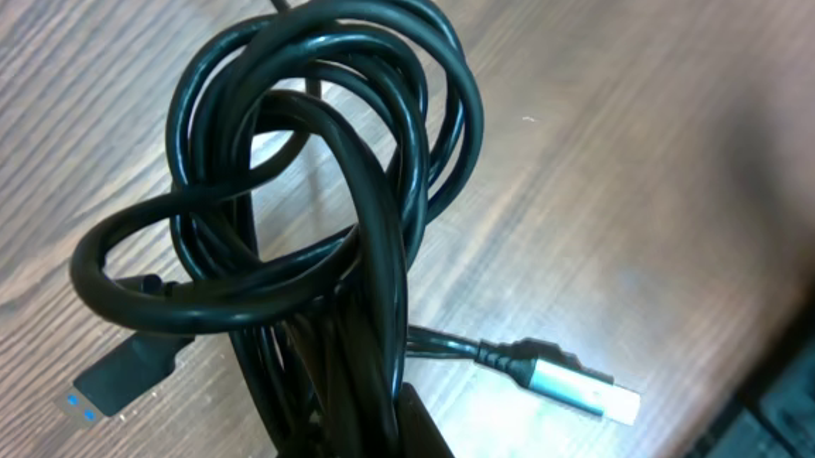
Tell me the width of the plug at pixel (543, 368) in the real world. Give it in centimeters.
Around 3.0 centimeters

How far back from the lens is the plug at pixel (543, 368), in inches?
Around 11.3 inches

